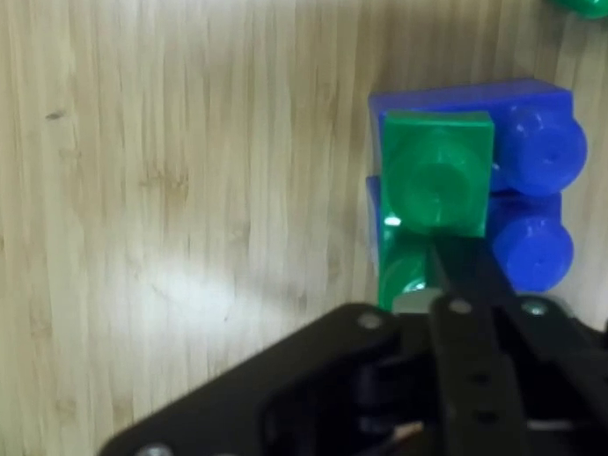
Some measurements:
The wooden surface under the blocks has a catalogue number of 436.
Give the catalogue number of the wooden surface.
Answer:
436
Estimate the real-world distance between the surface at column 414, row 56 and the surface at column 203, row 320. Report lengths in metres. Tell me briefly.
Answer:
~0.135 m
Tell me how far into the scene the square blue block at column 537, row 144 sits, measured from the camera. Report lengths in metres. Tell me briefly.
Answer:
Looks like 0.176 m.
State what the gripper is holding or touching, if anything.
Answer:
The gripper appears to be at the green block beside the blue ones.
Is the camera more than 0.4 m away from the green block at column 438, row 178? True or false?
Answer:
false
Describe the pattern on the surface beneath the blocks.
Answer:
Light wood grain with thin streaks
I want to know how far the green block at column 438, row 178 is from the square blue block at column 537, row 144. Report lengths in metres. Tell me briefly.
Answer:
0.036 m or so.
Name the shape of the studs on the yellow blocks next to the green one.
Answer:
Those blocks are blue, with round studs.
